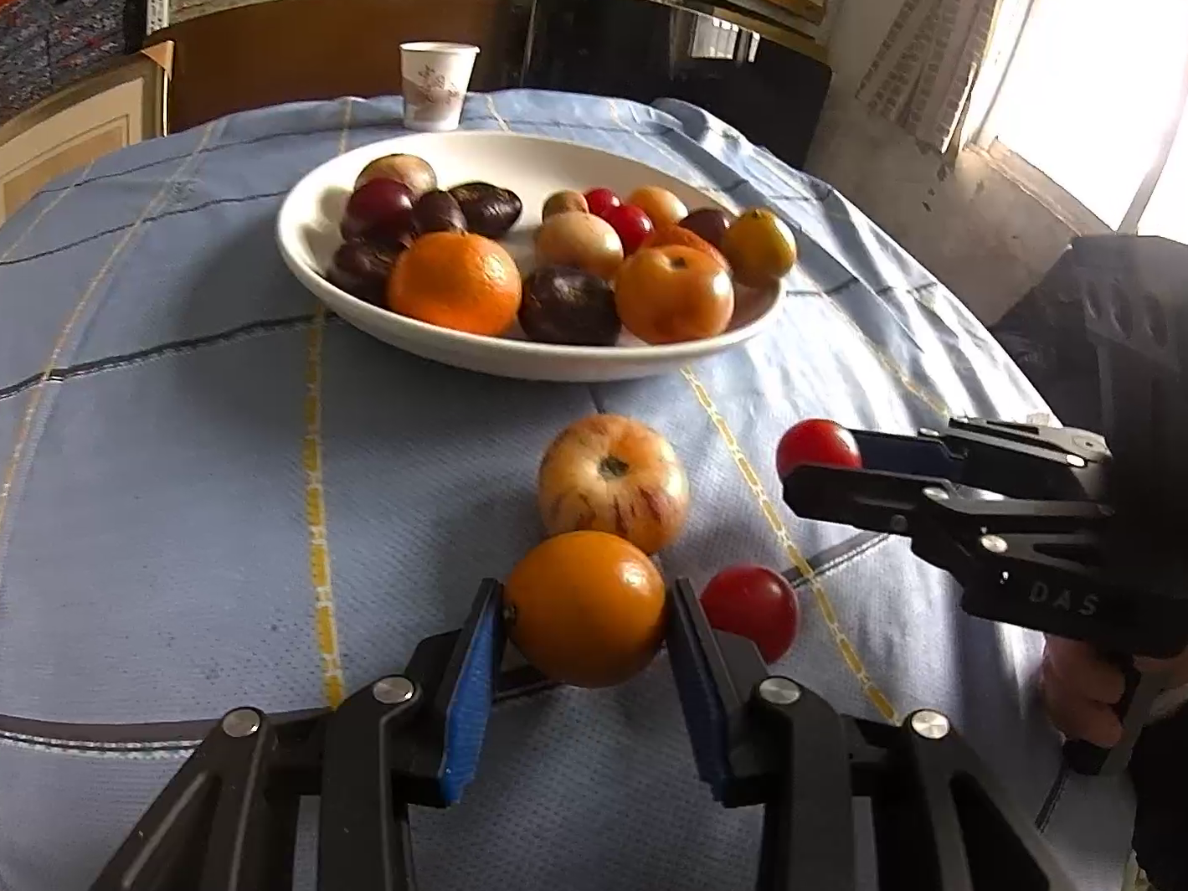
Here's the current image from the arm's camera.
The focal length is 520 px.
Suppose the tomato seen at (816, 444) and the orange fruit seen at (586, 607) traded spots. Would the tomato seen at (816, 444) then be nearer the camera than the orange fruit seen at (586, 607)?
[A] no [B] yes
B
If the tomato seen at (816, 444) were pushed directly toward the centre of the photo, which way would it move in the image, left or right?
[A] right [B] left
B
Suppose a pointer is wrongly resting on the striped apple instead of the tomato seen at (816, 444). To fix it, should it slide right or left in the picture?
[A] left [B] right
B
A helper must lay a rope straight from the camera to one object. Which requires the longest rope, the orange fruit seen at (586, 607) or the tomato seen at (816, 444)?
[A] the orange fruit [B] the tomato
B
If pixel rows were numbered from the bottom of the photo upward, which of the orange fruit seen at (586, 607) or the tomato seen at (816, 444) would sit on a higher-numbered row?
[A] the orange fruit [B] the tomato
B
